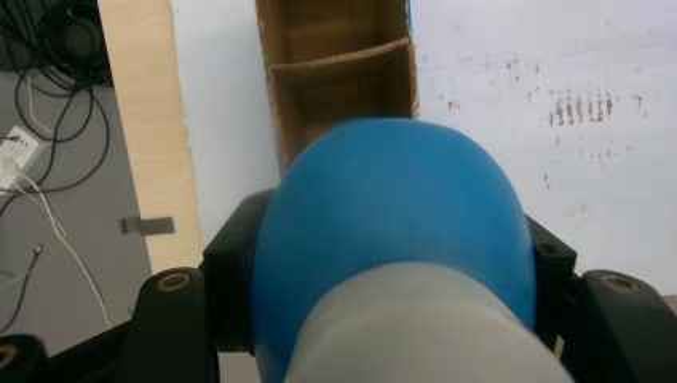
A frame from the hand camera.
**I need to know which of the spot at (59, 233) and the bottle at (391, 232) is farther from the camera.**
the spot at (59, 233)

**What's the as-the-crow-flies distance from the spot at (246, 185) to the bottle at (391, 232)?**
about 37.3 centimeters

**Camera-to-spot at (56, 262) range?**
about 119.0 centimeters

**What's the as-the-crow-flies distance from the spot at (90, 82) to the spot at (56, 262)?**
about 63.3 centimeters

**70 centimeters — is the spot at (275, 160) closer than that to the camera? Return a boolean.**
true

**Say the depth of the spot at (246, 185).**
about 42.2 centimeters

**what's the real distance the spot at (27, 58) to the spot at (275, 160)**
about 115.0 centimeters

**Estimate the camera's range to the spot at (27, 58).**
about 105.7 centimeters

